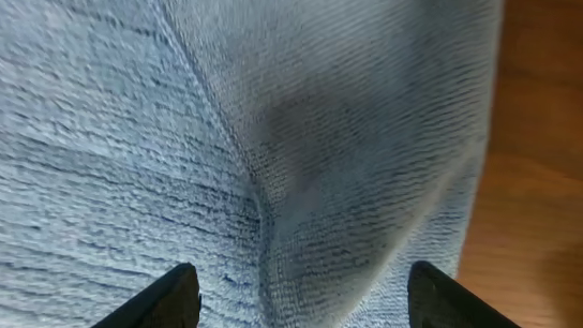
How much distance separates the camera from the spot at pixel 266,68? Its depth is about 12.2 cm.
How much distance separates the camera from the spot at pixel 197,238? Its depth is about 13.0 cm.
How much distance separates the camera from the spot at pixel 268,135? Its depth is about 12.6 cm.
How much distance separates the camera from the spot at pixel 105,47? Its depth is about 11.5 cm.
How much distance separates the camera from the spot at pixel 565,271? Its depth is about 15.1 cm.
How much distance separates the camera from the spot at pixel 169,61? Its depth is about 11.8 cm.
